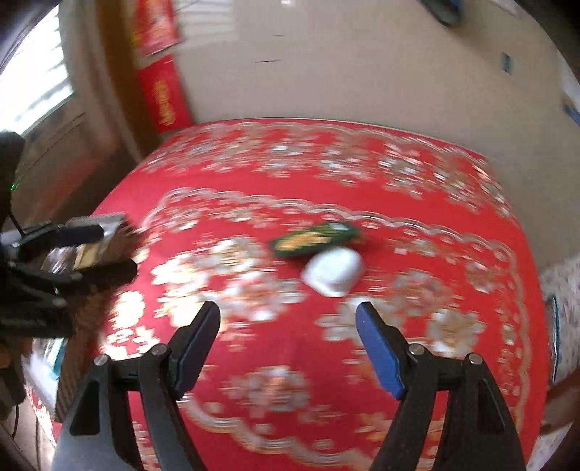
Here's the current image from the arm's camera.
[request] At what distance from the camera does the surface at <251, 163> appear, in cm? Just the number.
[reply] 36.2
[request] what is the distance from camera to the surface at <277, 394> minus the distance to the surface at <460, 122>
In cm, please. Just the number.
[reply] -18.7
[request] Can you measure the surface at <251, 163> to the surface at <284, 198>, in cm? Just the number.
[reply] 11.7
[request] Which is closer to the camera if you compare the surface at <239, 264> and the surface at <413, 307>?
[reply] surface at <413, 307>
